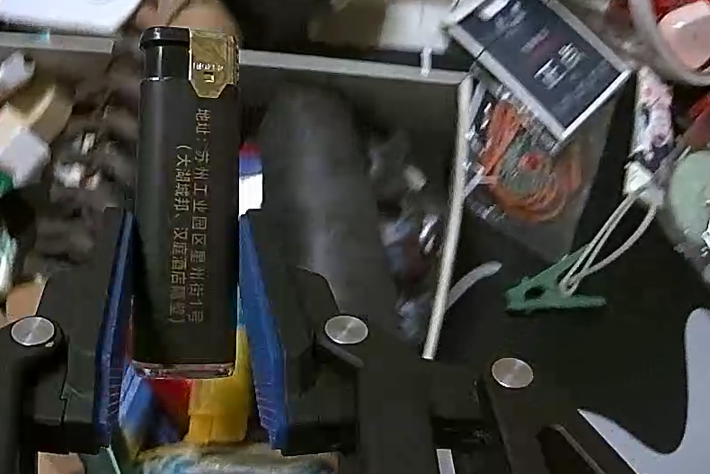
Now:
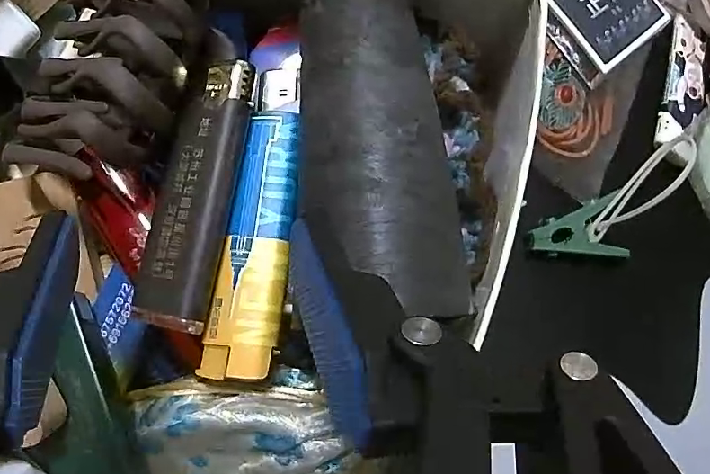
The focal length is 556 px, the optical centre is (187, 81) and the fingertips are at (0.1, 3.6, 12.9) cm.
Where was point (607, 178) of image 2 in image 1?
[578, 233]
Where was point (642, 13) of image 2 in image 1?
[600, 74]
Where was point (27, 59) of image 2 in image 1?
[40, 182]
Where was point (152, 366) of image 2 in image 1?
[160, 430]
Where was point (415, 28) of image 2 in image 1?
[355, 138]
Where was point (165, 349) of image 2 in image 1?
[169, 416]
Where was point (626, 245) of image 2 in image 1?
[602, 294]
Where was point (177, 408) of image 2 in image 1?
[176, 464]
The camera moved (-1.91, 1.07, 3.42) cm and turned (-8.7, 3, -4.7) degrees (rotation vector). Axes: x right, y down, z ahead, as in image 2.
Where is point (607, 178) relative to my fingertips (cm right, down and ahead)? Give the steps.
Same point in image 1: (578, 233)
Lens distortion: too large to triangulate
Depth: about 19.5 cm
Right of the camera: about 19.0 cm
Down from the camera: about 4.4 cm
Offset = (right, down, depth) - fingertips = (19.0, 4.4, 19.5) - (0.1, 3.6, 12.9) = (18.9, 0.8, 6.6) cm
Is that point where the fingertips would close? no
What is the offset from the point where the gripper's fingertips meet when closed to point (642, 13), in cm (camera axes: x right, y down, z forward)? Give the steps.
Same point in image 1: (600, 74)
Lens distortion: too large to triangulate
Depth: about 19.4 cm
Right of the camera: about 21.3 cm
Down from the camera: about -3.2 cm
Offset = (right, down, depth) - fingertips = (21.3, -3.2, 19.4) - (0.1, 3.6, 12.9) = (21.2, -6.8, 6.5) cm
Is that point where the fingertips would close? no
